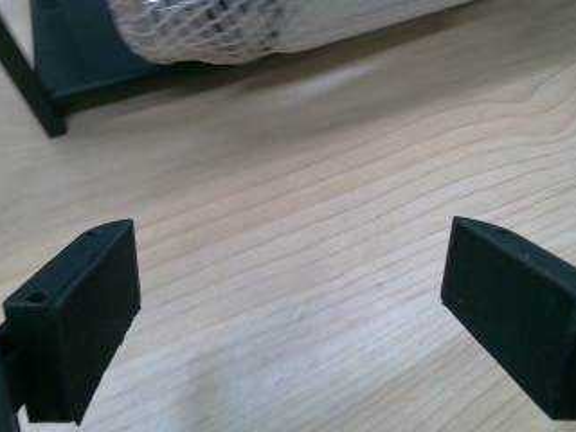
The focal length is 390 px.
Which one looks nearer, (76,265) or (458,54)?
(76,265)

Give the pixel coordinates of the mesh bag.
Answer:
(227, 31)

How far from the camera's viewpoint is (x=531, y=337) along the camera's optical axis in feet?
0.248

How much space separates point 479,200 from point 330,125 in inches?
3.08

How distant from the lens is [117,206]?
17.4 cm

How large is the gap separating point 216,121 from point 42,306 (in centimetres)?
16.2

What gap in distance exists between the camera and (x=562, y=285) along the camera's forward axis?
6.9 cm

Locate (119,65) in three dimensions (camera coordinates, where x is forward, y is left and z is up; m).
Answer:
(0.213, 0.096, 0.086)

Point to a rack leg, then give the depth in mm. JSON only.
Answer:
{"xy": [17, 78], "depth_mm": 169}

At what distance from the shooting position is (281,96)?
0.218 m

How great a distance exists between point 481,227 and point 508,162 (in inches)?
4.70

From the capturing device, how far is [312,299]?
0.151 metres

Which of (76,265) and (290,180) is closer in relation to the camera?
(76,265)

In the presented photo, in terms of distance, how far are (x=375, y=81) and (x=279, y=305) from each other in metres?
0.143

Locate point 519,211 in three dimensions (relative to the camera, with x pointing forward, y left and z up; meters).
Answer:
(0.176, -0.098, 0.002)

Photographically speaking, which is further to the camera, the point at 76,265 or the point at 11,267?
the point at 11,267

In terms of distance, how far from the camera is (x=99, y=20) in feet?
0.799

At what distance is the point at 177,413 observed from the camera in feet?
0.415

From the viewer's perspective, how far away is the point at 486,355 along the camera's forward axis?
0.461ft
